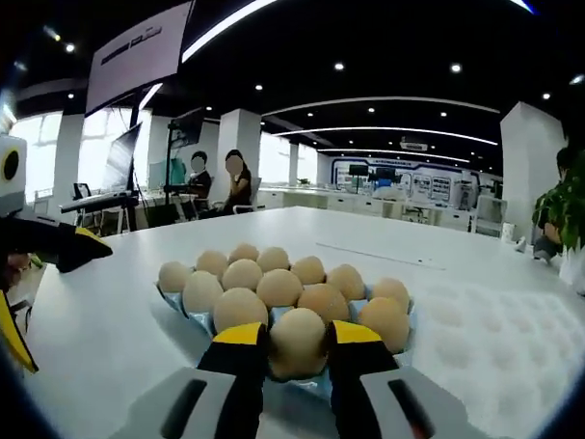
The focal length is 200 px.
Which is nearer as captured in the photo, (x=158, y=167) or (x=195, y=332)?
(x=195, y=332)

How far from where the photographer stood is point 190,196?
2109 mm

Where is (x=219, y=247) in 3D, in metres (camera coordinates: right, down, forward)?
(-0.158, 0.059, 0.415)

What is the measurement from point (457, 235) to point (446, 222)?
1.877m

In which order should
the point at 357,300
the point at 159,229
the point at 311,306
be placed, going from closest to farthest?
the point at 311,306 < the point at 357,300 < the point at 159,229

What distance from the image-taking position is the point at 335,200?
2.836m

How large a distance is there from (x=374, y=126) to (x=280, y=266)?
18.374ft

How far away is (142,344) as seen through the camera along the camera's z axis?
0.387 feet

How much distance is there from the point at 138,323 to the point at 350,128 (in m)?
5.834

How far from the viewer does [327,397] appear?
75 millimetres

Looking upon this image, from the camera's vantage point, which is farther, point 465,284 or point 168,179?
point 168,179

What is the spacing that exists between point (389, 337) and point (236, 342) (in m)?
0.102

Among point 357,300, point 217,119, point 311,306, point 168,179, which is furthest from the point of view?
point 217,119

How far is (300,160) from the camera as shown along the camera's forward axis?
6.083 metres

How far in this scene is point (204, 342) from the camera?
0.145 meters

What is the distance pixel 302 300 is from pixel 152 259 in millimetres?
315

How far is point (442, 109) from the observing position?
294.5 centimetres

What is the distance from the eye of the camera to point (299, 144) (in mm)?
6029

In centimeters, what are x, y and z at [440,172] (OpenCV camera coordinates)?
(473.6, -157.8, 513.6)

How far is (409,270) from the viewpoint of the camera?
1.054 ft

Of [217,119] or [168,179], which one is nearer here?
[168,179]

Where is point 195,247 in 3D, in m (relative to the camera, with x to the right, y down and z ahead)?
(-0.211, 0.059, 0.402)

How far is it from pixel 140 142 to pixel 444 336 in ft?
17.097
